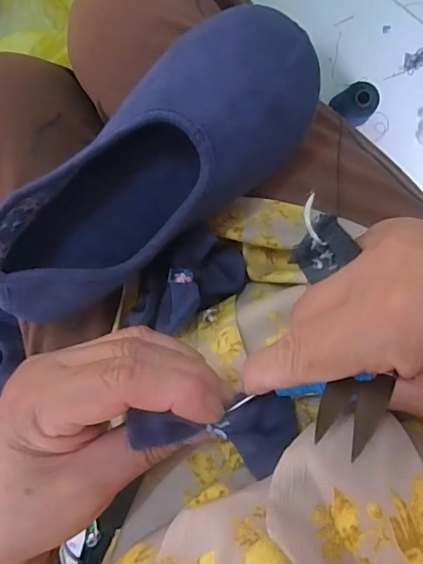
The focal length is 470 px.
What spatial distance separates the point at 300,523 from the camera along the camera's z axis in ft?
0.531

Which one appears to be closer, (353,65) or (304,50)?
(304,50)

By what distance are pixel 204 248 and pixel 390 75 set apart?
1.984 ft

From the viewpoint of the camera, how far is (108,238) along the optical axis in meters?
0.320

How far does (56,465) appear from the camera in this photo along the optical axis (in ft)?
0.658

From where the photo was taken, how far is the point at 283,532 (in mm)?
154

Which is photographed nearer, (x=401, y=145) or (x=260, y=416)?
(x=260, y=416)

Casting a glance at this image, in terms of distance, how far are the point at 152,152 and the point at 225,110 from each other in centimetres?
6.7

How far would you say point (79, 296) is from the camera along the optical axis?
29.3cm

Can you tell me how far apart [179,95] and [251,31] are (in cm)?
5.4

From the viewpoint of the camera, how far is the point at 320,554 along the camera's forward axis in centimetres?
15.7

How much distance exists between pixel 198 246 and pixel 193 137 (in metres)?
0.079

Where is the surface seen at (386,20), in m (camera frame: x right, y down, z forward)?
(0.283, -0.423, 0.718)

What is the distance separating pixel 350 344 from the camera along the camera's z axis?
15.8 cm

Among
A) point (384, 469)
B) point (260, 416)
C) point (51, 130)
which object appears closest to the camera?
point (384, 469)

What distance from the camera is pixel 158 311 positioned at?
1.041ft

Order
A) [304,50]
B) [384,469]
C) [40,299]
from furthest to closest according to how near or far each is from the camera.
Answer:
[40,299] → [304,50] → [384,469]

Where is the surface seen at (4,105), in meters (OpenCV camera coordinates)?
(-0.147, -0.127, 0.334)

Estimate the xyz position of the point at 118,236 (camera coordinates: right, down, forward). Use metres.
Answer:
(-0.063, -0.031, 0.319)

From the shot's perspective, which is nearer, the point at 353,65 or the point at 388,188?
the point at 388,188

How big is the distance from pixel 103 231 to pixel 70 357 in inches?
5.07

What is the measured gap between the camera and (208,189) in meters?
0.276
